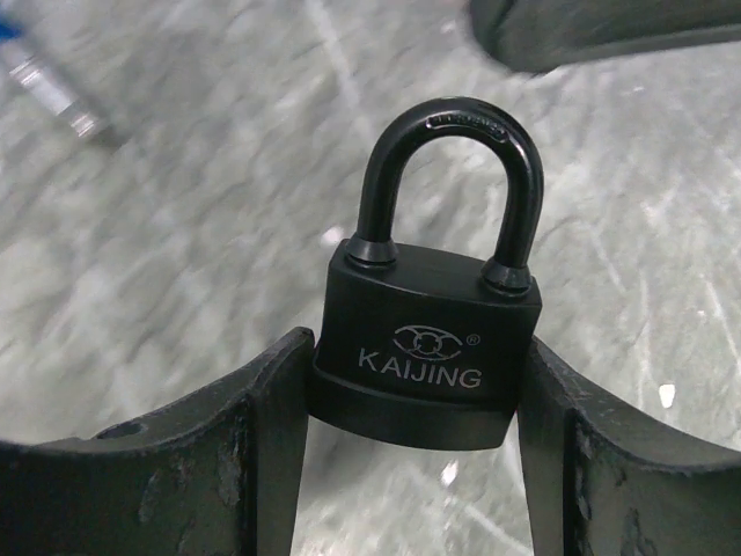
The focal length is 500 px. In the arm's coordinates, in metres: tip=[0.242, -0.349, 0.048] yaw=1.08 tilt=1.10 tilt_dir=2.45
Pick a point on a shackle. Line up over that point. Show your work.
Shackle: at (456, 116)
Going straight down, the gripper lands at: (419, 339)
Error right in the image ≈ -0.011 m (as if seen from straight overhead; perspective puts the point's pixel right of the landing spot)
Error up in the image ≈ 0.044 m
Image right, in the arm's axes = (cos(yaw), sin(yaw)) = (cos(1.08), sin(1.08)) = (0.471, 0.882)
Image up, in the arm's axes = (-sin(yaw), cos(yaw)) = (-0.882, 0.471)
Move = error right × image right + error up × image up = -0.011 × (0.471, 0.882) + 0.044 × (-0.882, 0.471) = (-0.044, 0.011) m
Target = tip + move = (0.242, -0.349) + (-0.044, 0.011) = (0.198, -0.338) m
Distance to move = √((-0.044)² + 0.011²) = 0.045 m
Lined up before moving (within 0.02 m)? 0.045 ≥ 0.02, so no
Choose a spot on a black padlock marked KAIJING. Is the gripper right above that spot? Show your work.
Black padlock marked KAIJING: at (432, 312)
Going straight down, the gripper lands at: (419, 339)
Error right in the image ≈ -0.009 m (as if seen from straight overhead; perspective puts the point's pixel right of the landing spot)
Error up in the image ≈ 0.003 m
Image right, in the arm's axes = (cos(yaw), sin(yaw)) = (cos(1.08), sin(1.08)) = (0.471, 0.882)
Image up, in the arm's axes = (-sin(yaw), cos(yaw)) = (-0.882, 0.471)
Move = error right × image right + error up × image up = -0.009 × (0.471, 0.882) + 0.003 × (-0.882, 0.471) = (-0.007, -0.007) m
Target = tip + move = (0.242, -0.349) + (-0.007, -0.007) = (0.235, -0.356) m
Distance to move = √((-0.007)² + (-0.007)²) = 0.010 m
Lined up (within 0.02 m)? 0.010 < 0.02, so yes
